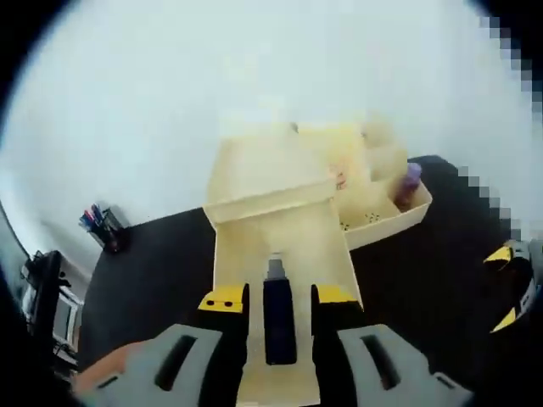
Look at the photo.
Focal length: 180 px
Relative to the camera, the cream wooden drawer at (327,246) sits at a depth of 0.163 m.
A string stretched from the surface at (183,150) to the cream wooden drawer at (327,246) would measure 0.324 m.
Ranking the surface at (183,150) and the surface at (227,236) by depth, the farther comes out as the surface at (183,150).
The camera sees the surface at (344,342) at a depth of 0.046 m.
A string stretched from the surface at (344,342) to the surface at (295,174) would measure 0.165 m.
